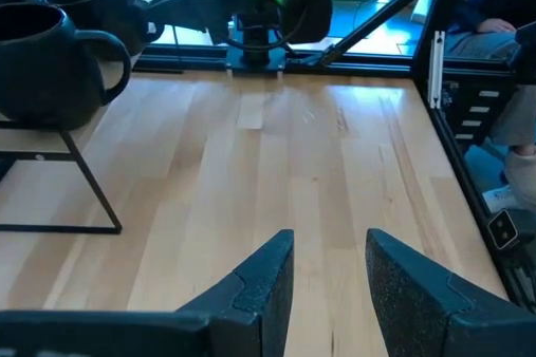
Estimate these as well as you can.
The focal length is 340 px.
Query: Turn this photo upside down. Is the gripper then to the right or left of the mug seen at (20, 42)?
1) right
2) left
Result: 2
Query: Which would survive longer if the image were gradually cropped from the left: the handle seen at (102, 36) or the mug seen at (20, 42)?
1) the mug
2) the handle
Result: 2
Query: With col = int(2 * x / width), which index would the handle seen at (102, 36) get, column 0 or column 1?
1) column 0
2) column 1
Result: 1
